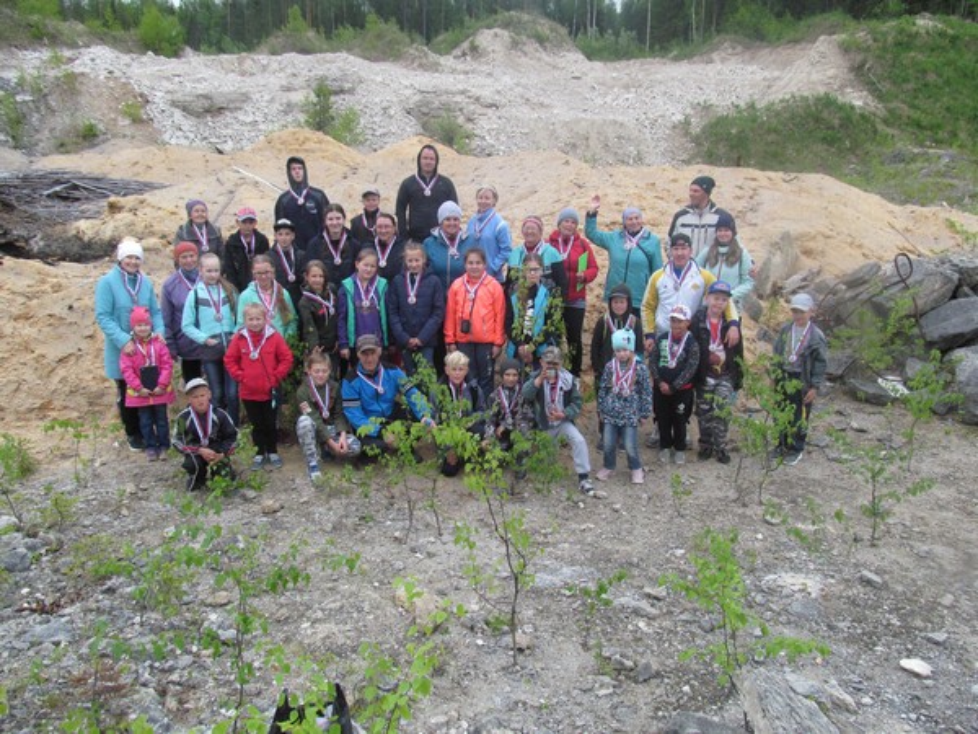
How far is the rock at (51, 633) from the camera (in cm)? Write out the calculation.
Edges: (23, 640), (72, 626)
True span ≈ 28.0 cm
Span in pixels = √((72 - 23)² + (640 - 626)²) = 51 px
Focal length ≈ 760 px
Distance from the camera = focal length × true span / span in pixels = 760 × 28.0 / 51 = 417.3 cm
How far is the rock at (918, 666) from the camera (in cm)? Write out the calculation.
Edges: (900, 659), (932, 675)
True span ≈ 18.9 cm
Span in pixels = √((932 - 900)² + (675 - 659)²) = 36 px
Distance from the camera = focal length × true span / span in pixels = 760 × 18.9 / 36 = 399.0 cm
